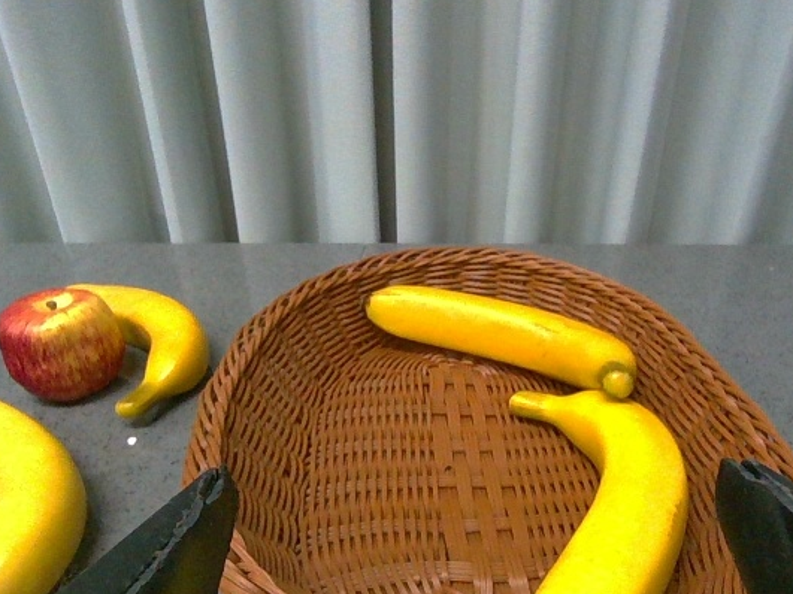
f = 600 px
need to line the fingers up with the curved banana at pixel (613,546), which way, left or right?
Right

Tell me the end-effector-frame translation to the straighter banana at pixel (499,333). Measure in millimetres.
Right 48 mm; down 115 mm; forward 257 mm

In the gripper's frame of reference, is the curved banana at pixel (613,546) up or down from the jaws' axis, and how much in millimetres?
Down 114 mm

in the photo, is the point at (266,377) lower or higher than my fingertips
Higher

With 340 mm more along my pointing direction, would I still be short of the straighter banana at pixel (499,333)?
No

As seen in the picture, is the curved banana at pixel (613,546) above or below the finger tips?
Below

